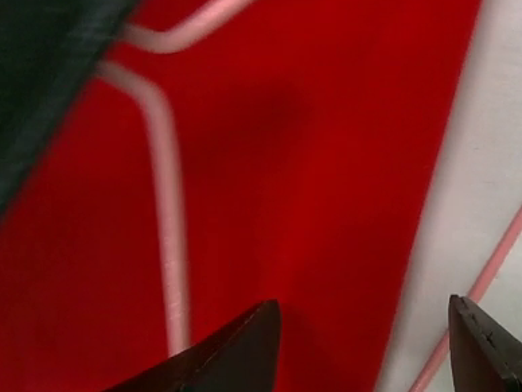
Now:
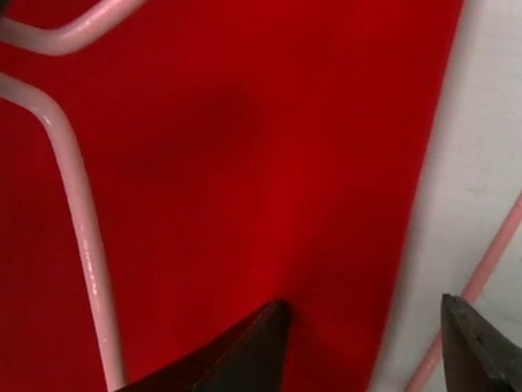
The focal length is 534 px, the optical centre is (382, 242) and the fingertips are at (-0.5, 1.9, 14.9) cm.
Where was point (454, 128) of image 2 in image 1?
[471, 128]
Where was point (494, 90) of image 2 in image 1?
[507, 95]
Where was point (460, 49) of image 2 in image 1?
[477, 60]
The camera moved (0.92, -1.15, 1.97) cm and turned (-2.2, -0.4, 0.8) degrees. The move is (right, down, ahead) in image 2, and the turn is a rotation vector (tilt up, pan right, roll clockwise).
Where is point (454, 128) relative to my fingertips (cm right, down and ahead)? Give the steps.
Match in image 1: (471, 128)
Lens distortion: small
With the camera's turn undone = (471, 128) rotated by (2.2, 0.4, -0.8) degrees = (474, 105)
Shift in y = 105 - 128 = -23 px
Pixels from centre = 105 - 242 = -137 px
Depth = (focal length * move down - pixels from centre * move ahead) / shift = (534 * (-1.15) - (-137) * 1.97) / (-23) = (-614.1 - (-269.89)) / (-23) = -344.21 / (-23) = 15.0 cm
Right of the camera = (x - centre x) * depth / focal length = (454 - 382) * 15.0 / 534 = 2.0 cm
Down from the camera = (y - centre y) * depth / focal length = (128 - 242) * 15.0 / 534 = -3.2 cm
From the fingertips = (right, down, depth) - fingertips = (2.0, -3.2, 15.0) - (-0.5, 1.9, 14.9) = (2.5, -5.1, 0.1) cm
Would the fingertips close on that exact spot? no
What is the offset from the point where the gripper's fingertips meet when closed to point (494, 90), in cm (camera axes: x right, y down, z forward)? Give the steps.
Match in image 1: (507, 95)
Lens distortion: small
With the camera's turn undone = (507, 95) rotated by (2.2, 0.4, -0.8) degrees = (510, 71)
Shift in y = 71 - 90 = -19 px
Pixels from centre = 71 - 242 = -171 px
Depth = (focal length * move down - pixels from centre * move ahead) / shift = (534 * (-1.15) - (-171) * 1.97) / (-19) = (-614.1 - (-336.87)) / (-19) = -277.23 / (-19) = 14.6 cm
Right of the camera = (x - centre x) * depth / focal length = (494 - 382) * 14.6 / 534 = 3.1 cm
Down from the camera = (y - centre y) * depth / focal length = (90 - 242) * 14.6 / 534 = -4.2 cm
From the fingertips = (right, down, depth) - fingertips = (3.1, -4.2, 14.6) - (-0.5, 1.9, 14.9) = (3.6, -6.1, -0.3) cm
Would the fingertips close on that exact spot? no
